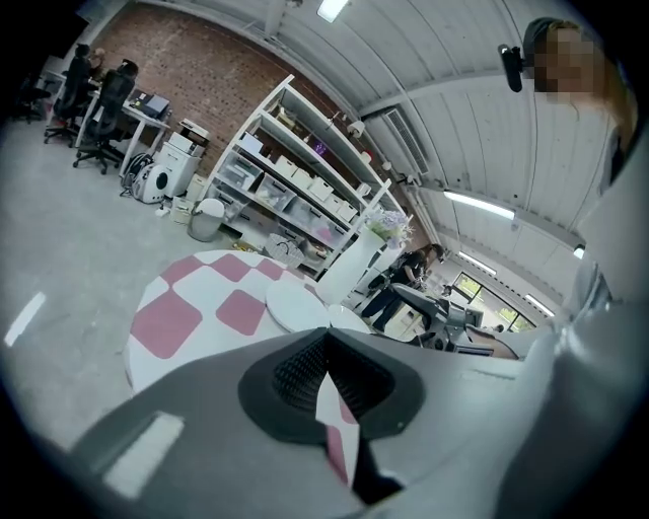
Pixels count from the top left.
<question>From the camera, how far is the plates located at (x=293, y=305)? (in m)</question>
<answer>Approximately 0.29 meters</answer>
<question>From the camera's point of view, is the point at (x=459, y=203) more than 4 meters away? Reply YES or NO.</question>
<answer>NO</answer>
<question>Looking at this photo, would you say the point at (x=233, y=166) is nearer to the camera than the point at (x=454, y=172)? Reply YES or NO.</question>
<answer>YES</answer>
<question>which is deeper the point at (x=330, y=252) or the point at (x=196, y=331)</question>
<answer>The point at (x=330, y=252)</answer>
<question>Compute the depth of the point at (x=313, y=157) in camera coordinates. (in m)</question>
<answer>Approximately 1.71 meters</answer>
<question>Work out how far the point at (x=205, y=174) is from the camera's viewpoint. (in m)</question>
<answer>Approximately 1.67 meters</answer>
